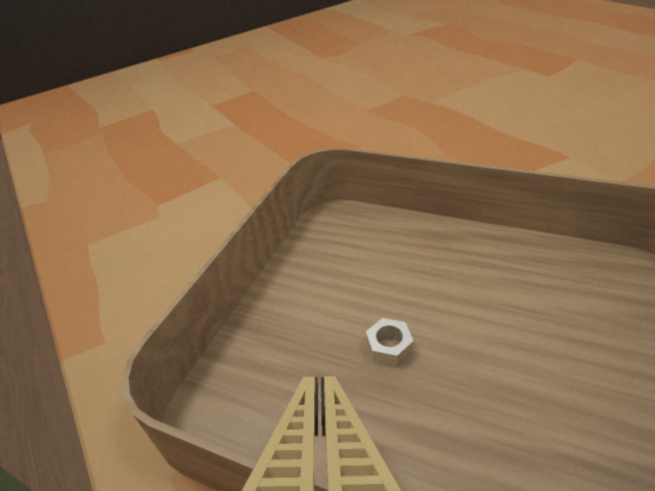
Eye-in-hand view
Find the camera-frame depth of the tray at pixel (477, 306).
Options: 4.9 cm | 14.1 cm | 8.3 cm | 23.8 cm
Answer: 23.8 cm
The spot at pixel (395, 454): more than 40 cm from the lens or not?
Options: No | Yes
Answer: No
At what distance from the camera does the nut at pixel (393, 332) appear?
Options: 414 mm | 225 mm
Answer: 225 mm
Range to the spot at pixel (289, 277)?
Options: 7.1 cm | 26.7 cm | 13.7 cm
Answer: 26.7 cm
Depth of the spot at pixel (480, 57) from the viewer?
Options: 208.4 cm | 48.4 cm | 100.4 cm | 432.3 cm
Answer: 48.4 cm
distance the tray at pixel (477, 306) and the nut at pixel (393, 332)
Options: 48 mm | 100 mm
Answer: 48 mm
